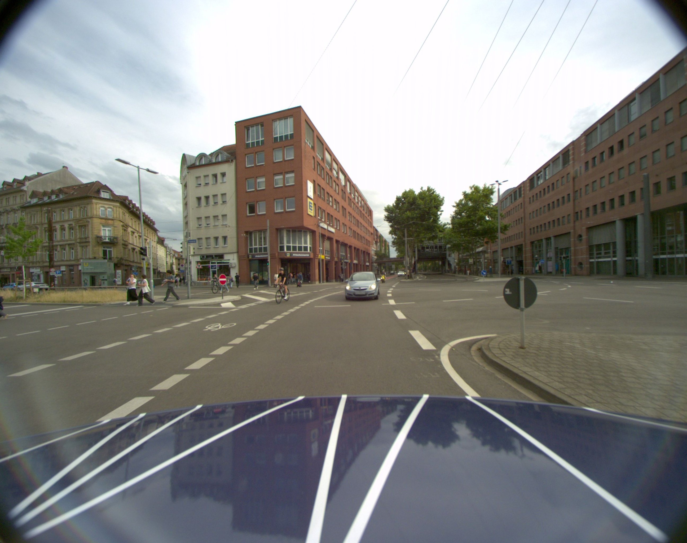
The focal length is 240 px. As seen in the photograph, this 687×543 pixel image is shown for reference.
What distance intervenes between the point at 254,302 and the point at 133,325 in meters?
5.27

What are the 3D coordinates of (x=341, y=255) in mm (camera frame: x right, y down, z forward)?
(-629, -3519, 45331)

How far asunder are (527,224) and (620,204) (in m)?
19.7

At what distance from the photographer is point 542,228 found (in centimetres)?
4554

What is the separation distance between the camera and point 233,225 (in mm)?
32803

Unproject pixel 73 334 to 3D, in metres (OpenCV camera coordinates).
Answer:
(-8.53, 1.89, 7.58)

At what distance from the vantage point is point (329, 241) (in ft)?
132

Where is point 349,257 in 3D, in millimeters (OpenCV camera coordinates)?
(1021, -3521, 51059)

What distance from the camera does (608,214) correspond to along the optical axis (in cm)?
2970

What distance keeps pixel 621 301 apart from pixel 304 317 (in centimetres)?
1340

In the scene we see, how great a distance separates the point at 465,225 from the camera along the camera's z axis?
45.9m

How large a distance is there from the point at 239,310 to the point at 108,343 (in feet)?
15.9

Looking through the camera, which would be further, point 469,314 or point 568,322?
point 469,314

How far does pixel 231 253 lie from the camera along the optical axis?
3301 cm

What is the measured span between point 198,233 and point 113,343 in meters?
32.6

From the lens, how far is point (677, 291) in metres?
12.7

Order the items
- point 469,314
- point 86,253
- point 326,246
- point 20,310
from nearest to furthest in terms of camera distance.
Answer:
point 469,314 → point 20,310 → point 326,246 → point 86,253

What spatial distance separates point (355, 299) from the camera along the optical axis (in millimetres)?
12605

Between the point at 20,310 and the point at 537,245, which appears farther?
the point at 537,245

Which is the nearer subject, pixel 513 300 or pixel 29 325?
pixel 513 300

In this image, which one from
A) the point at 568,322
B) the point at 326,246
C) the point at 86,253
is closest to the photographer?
the point at 568,322

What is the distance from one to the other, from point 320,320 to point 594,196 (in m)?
42.7

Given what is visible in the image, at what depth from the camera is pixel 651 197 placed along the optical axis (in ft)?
79.6
